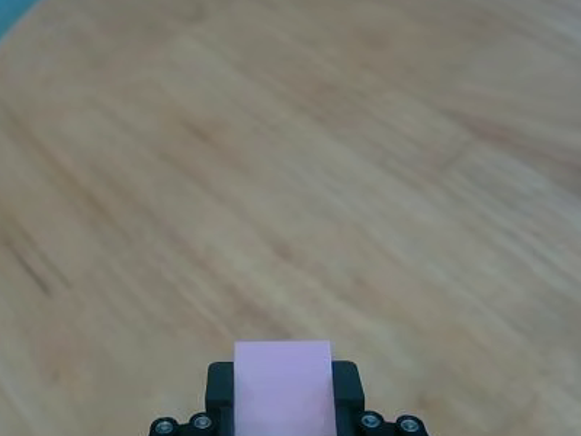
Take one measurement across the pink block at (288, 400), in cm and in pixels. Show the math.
Physical size ≈ 2.9 cm
Opposite edges: (234, 400), (333, 400)
Apparent size = 333 - 234 = 99 px
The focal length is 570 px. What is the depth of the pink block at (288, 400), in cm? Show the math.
Depth = focal length × physical size / apparent size = 570 × 2.9 / 99 = 16.7 cm
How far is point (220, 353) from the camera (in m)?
0.217
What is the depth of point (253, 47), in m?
0.312
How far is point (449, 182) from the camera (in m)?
0.252
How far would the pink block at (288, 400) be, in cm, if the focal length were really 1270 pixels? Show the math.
Depth = focal length × physical size / apparent size = 1270 × 2.9 / 99 = 37.2 cm
